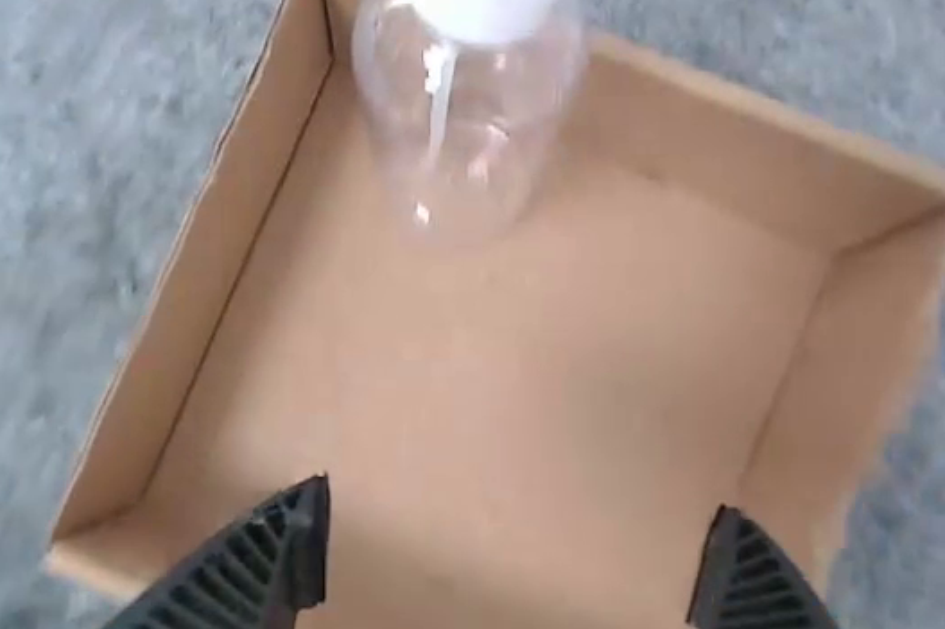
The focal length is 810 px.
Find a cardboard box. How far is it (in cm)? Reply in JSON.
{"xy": [533, 411], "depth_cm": 22.5}
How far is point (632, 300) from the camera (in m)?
0.226
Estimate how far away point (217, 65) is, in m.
0.244
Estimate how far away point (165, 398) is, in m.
0.218
